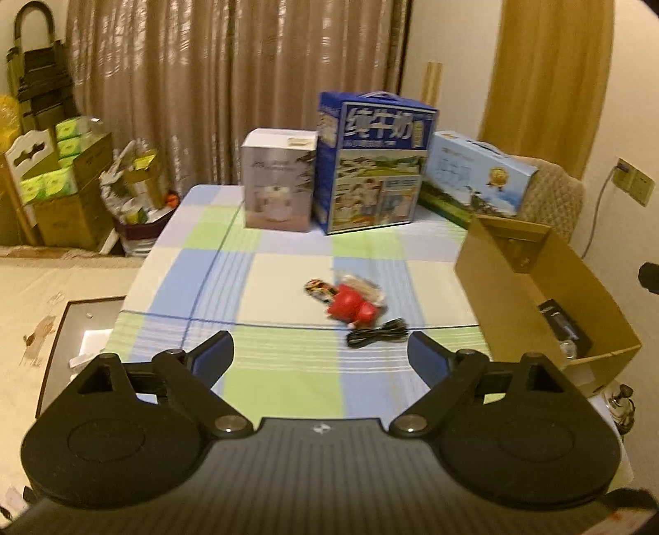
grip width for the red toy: 46 millimetres
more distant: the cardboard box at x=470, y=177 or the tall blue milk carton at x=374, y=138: the cardboard box
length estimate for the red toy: 69 millimetres
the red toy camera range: 441 millimetres
